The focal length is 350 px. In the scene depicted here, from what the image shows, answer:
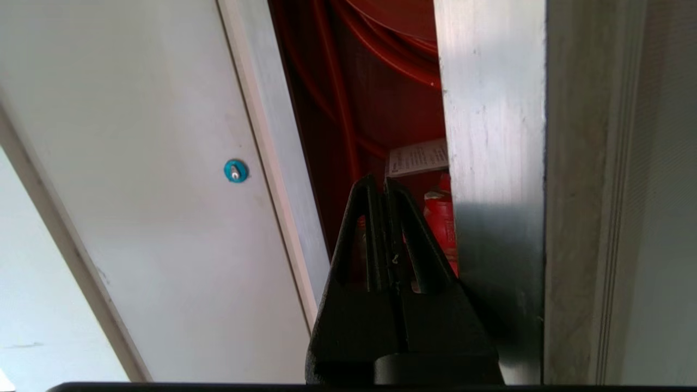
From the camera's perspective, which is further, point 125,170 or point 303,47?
point 125,170

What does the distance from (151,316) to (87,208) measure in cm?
31.4

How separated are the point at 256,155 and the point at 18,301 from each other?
782mm

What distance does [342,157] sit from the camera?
0.593m

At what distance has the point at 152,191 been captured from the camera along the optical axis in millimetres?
779

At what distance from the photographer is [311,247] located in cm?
52.5

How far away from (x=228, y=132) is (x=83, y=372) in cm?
84.3

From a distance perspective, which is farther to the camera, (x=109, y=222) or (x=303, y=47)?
(x=109, y=222)

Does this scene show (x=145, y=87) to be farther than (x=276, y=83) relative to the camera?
Yes

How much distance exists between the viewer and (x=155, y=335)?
3.074 ft

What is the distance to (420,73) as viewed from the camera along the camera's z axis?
488 mm

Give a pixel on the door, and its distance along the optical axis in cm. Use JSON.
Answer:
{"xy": [182, 174], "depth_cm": 75.5}

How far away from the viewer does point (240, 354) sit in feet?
3.047

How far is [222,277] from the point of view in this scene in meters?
0.844

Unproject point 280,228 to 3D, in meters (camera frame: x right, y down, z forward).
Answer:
(-0.150, 0.074, 0.781)

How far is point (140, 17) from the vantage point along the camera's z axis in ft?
2.095

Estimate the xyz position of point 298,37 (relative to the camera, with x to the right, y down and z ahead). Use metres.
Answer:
(-0.078, -0.244, 0.544)

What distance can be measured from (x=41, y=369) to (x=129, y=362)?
0.263 m
